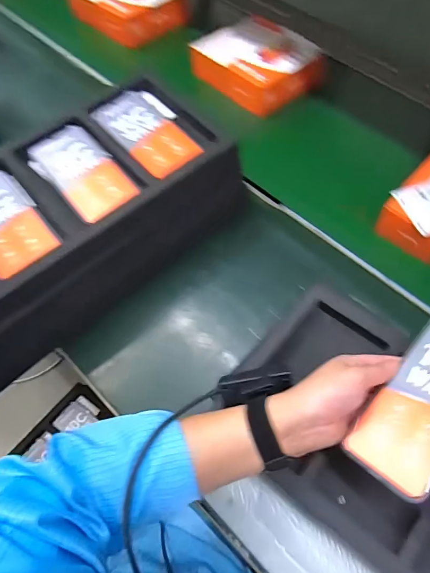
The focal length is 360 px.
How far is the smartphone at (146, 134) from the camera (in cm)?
50.7
